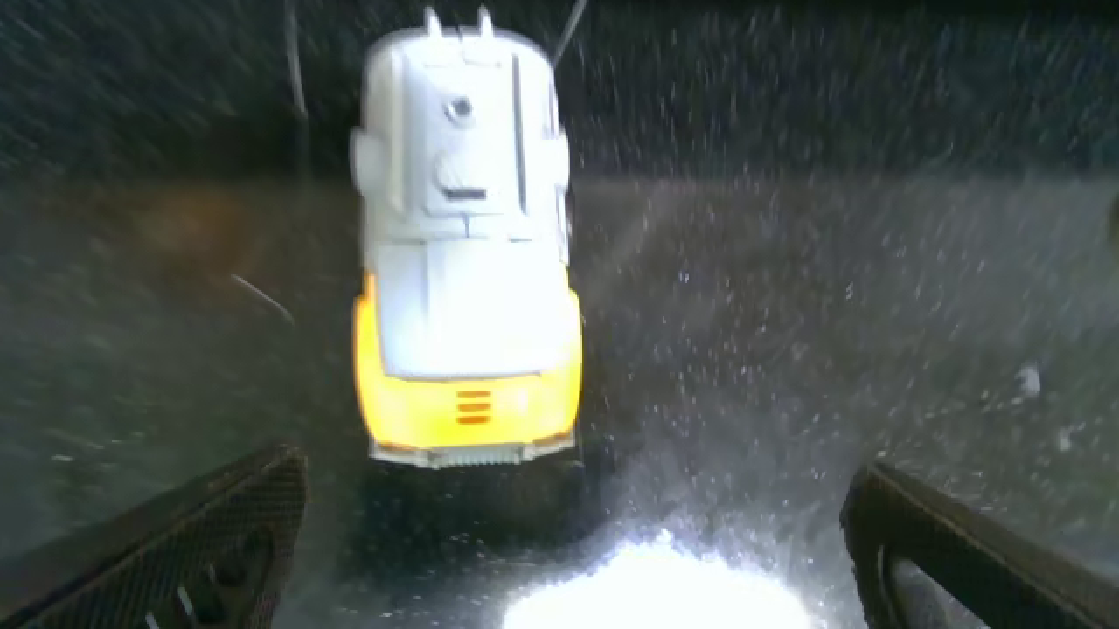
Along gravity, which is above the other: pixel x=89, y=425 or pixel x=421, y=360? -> pixel x=421, y=360
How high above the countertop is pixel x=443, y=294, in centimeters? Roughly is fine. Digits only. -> 7
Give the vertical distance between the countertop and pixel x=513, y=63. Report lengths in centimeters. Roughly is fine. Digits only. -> 7
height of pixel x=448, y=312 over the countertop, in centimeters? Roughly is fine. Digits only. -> 7
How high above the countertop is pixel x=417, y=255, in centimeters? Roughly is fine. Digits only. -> 7
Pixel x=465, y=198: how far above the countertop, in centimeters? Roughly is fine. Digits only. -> 7
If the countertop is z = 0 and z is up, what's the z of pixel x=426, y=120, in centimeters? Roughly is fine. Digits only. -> 7
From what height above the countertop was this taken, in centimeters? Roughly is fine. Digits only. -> 18
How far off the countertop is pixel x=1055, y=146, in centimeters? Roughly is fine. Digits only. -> 0
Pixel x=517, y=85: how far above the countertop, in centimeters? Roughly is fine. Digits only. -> 7
